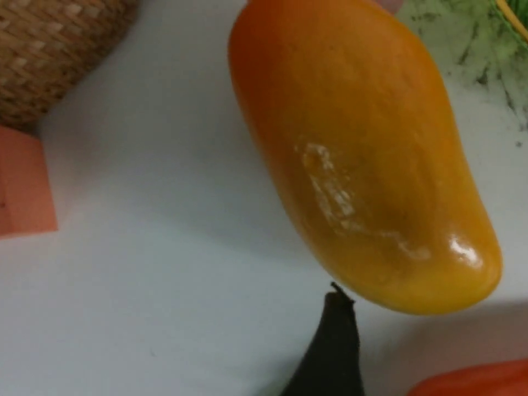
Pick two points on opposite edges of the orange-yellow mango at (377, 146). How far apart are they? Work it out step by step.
Physical span ≈ 5.9 cm
Edge pixels: (275, 185), (454, 117)
Span in pixels = sqrt((454 - 275)^2 + (185 - 117)^2) = 191 px
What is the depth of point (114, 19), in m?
0.17
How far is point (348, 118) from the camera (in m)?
0.14
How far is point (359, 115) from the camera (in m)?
0.14
